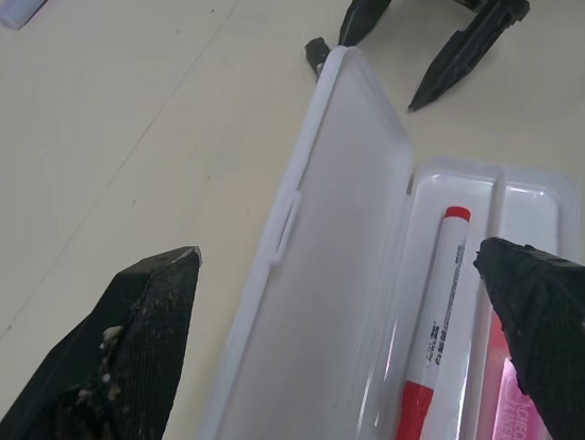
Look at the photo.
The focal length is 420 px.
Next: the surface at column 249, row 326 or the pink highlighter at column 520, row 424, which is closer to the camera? The surface at column 249, row 326 is nearer.
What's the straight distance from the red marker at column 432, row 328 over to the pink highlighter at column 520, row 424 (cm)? They're about 5.1 cm apart.
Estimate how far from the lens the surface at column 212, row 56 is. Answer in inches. It's 13.4 in away.
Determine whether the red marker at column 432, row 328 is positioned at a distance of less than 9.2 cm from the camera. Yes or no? No
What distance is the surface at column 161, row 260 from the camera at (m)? It's roughly 0.089 m from the lens.
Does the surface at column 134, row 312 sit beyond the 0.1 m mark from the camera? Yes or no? No
